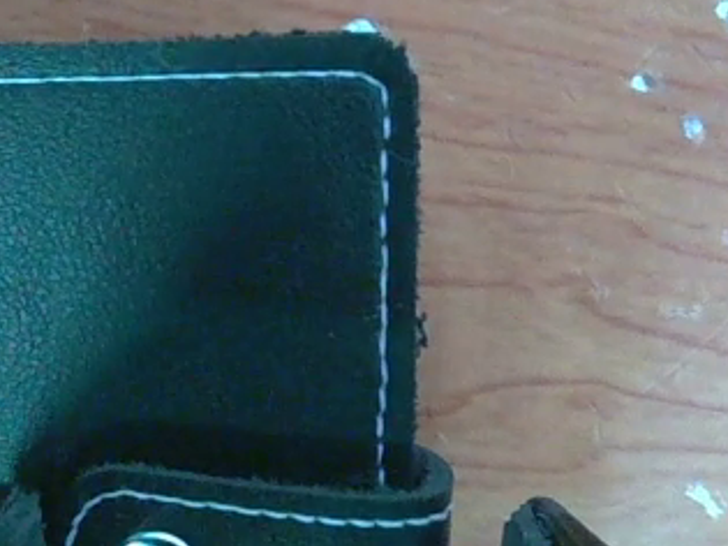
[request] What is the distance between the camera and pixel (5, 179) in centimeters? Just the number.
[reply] 8.4
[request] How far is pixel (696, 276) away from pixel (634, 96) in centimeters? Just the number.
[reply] 2.2
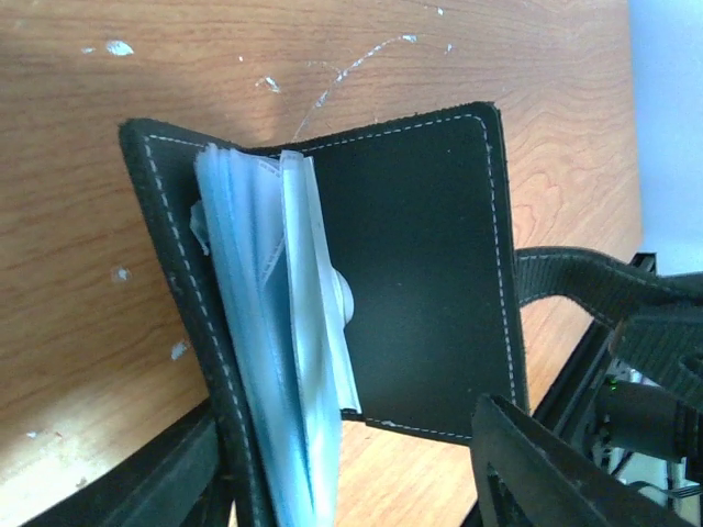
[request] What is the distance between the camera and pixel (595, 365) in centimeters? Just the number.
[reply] 39.9
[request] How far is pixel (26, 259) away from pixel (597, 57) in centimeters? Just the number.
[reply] 48.9
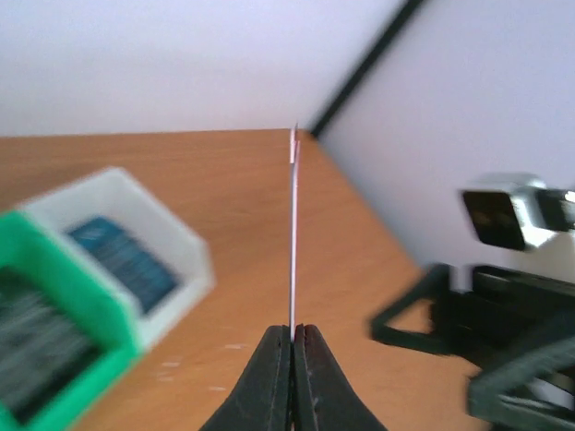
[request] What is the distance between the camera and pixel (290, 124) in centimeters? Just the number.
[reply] 89.9
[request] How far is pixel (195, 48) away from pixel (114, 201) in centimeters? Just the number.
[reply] 26.9
